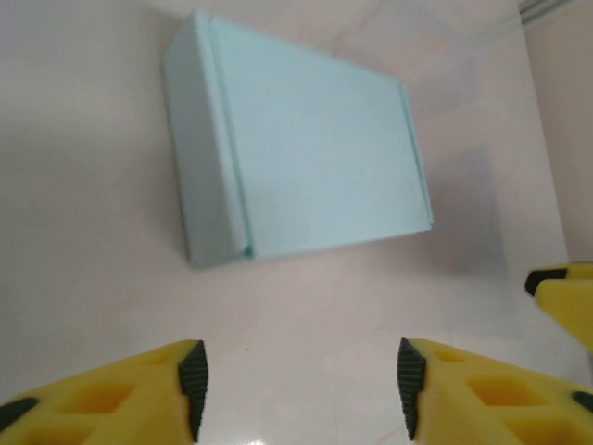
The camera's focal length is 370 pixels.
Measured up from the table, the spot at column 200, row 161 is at 0.9 in.
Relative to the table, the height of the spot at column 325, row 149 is 1.6 in.
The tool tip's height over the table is 3.3 in.
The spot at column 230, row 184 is 1.5 in above the table.
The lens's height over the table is 6.2 in.
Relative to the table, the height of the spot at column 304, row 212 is 1.6 in.
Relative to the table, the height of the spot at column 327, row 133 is 1.6 in.
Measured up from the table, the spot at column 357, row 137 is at 1.6 in.
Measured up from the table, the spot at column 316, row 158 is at 1.6 in.
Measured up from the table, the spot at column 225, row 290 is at 0.0 in.
